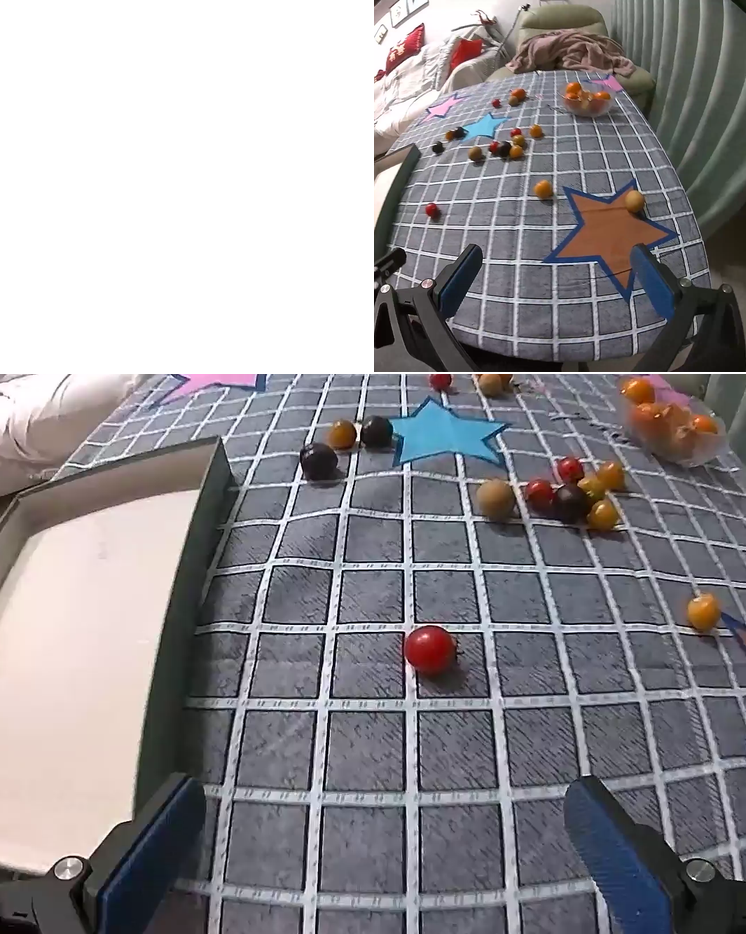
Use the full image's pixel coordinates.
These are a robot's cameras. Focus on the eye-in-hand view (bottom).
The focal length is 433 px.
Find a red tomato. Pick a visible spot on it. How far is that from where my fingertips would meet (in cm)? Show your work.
Where the fingertips would meet: pixel (382, 765), depth ≈ 13.1 cm
Red tomato: pixel (429, 649), depth ≈ 19.1 cm
Ahead = object depth − fingertip depth = 19.1 − 13.1 = 6.0 cm
Right of the fingertips ≈ 2.1 cm
Down from the fingertips ≈ -3.6 cm
Straight-line distance = √(ahead² + right² + down²) = √(6.0² + 2.1² + (-3.6)²) = 7.3 cm
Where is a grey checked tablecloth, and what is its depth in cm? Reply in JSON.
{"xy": [379, 735], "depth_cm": 18.7}
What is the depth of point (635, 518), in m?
0.27
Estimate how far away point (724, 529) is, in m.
0.27
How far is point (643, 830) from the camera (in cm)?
7.5
